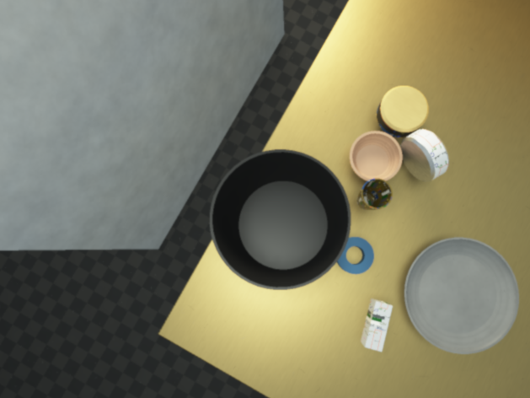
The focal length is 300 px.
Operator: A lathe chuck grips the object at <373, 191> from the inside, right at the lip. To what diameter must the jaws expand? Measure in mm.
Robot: 45
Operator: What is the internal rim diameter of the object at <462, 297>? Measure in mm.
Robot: 192
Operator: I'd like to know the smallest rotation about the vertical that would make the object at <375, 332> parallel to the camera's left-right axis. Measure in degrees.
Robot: 74
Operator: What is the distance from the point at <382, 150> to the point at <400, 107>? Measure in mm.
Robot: 77
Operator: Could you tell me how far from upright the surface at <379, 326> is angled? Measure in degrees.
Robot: 90
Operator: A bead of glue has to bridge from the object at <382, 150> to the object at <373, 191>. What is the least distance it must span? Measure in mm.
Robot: 9
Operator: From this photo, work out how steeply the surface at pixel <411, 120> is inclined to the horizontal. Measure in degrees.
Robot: 0
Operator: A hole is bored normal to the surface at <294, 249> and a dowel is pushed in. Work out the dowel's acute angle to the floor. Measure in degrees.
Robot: 90
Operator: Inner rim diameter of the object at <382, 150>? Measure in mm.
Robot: 83
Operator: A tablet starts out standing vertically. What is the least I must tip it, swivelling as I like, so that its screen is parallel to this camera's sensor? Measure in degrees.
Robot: 79
